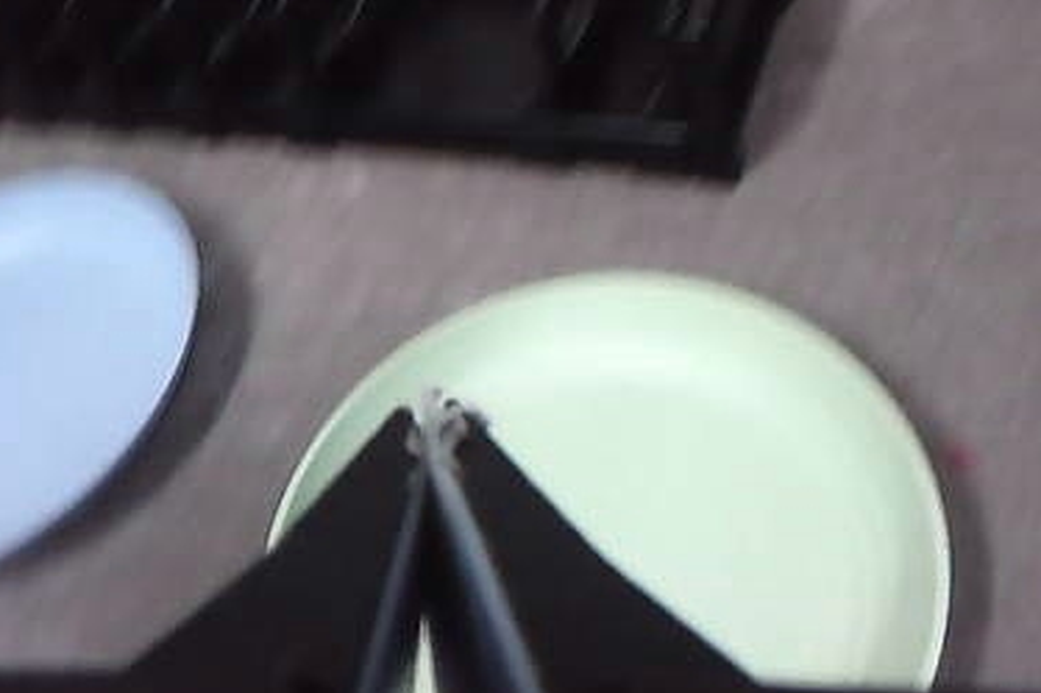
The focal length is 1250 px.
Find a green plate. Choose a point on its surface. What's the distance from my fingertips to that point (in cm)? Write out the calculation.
Where the fingertips would meet: pixel (441, 435), depth ≈ 13.4 cm
Green plate: pixel (713, 441), depth ≈ 40.5 cm
Forward = object depth - fingertip depth = 40.5 - 13.4 = 27.1 cm
Right of the fingertips ≈ 8.8 cm
Down from the fingertips ≈ 5.4 cm
Distance = sqrt(forward^2 + right^2 + down^2) = sqrt(27.1^2 + 8.8^2 + 5.4^2) = 29.0 cm
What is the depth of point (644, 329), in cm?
42.7
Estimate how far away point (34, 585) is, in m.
0.446
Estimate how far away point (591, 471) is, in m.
0.411
